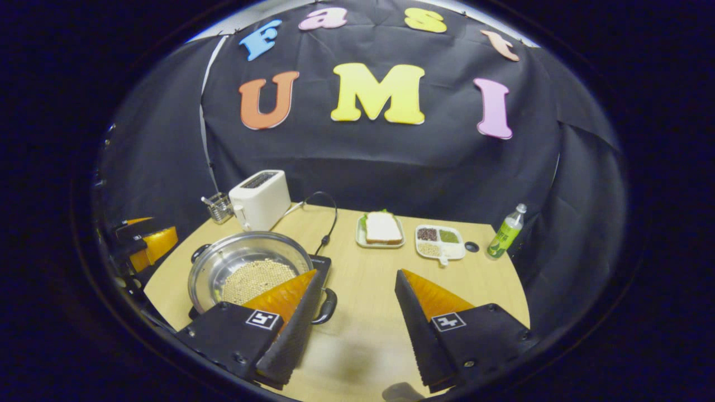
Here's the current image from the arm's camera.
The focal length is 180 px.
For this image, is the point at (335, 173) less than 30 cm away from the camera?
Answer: no
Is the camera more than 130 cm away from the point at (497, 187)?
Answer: no
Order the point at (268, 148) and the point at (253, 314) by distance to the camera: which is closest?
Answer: point at (253, 314)
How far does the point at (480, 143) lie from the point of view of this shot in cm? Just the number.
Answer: 56.6
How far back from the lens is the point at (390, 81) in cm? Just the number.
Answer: 52.7
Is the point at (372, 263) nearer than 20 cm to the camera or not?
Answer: no
